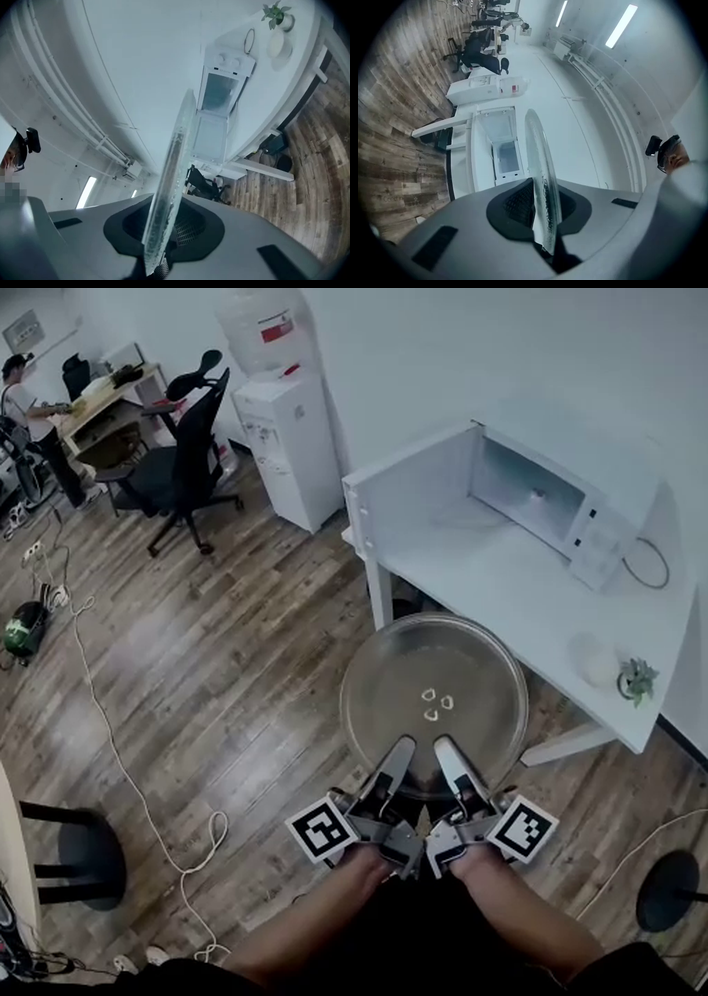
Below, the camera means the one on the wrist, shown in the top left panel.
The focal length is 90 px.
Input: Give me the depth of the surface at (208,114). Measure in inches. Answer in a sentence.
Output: The z-distance from the camera to the surface at (208,114) is 26.8in.
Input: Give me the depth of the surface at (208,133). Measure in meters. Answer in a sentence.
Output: The surface at (208,133) has a depth from the camera of 0.608m.
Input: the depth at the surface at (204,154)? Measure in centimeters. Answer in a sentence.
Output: The surface at (204,154) is at a depth of 54.5cm.
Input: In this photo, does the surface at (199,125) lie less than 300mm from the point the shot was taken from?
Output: no
